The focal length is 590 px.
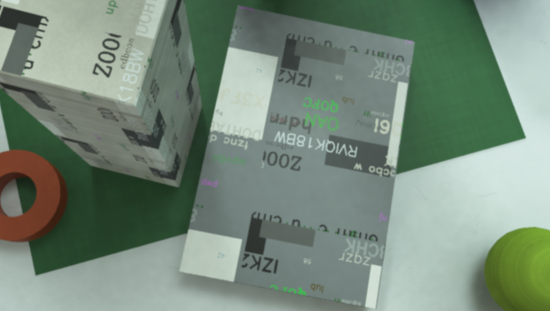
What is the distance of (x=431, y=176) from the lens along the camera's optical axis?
463 millimetres

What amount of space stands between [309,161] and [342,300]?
0.328ft

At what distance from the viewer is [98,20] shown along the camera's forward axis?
9.95 inches

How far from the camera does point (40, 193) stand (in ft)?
1.38

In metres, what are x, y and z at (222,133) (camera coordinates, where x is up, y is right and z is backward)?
(0.016, -0.038, -0.429)

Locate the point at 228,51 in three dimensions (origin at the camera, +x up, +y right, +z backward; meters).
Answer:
(0.078, -0.034, -0.443)

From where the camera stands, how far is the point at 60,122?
314mm

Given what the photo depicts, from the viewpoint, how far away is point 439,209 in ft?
1.50

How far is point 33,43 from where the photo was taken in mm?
249

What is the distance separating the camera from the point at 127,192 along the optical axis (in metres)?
0.44

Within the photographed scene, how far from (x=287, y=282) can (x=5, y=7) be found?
25.0 cm

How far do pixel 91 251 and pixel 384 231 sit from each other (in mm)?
213

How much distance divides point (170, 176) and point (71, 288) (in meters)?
0.11

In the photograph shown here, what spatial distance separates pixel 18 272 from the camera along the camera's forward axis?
16.77 inches

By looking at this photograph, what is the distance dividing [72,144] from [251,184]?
12.5 centimetres

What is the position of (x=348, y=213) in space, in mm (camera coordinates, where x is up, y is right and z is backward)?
(-41, 52, -422)

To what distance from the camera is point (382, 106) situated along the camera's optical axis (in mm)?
442

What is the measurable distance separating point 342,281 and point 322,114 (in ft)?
0.40
